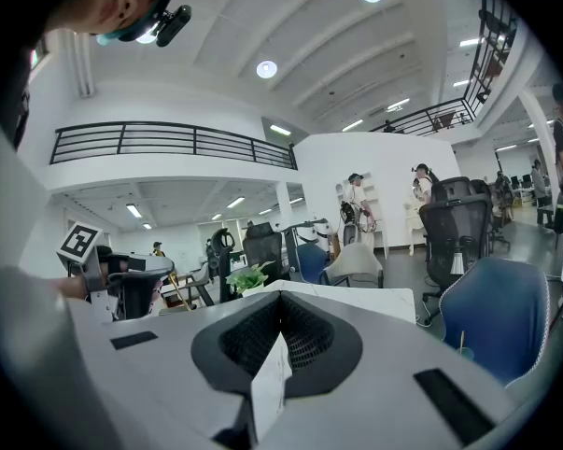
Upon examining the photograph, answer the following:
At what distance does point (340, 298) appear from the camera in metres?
0.493

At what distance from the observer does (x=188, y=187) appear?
123.98 inches

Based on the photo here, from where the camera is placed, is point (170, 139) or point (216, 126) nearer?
point (170, 139)

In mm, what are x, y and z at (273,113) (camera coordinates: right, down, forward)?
(-296, -3797, 4059)

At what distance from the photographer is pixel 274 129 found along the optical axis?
520.2cm

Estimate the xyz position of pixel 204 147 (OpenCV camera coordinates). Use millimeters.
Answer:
(-1700, -1705, 2639)

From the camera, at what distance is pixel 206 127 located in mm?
2628

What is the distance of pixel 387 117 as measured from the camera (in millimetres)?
4595

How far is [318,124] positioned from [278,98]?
102.43 inches

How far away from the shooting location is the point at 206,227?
6361 mm

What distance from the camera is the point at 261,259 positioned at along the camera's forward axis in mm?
1680

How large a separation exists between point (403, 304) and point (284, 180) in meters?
3.844

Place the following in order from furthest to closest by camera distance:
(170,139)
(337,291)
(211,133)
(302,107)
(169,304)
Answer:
1. (302,107)
2. (211,133)
3. (170,139)
4. (169,304)
5. (337,291)

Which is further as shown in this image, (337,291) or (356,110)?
(356,110)

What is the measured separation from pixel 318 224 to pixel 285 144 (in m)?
4.338

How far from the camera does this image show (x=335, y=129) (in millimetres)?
6386

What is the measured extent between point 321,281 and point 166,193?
4.098 metres

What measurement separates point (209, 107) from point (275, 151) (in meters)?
2.243

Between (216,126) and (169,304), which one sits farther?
(216,126)

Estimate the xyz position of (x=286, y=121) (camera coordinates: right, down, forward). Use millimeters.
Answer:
(163, -3805, 4515)

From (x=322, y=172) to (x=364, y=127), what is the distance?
4.797 m

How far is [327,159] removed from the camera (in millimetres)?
3542

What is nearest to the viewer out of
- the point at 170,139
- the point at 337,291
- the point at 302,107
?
the point at 337,291
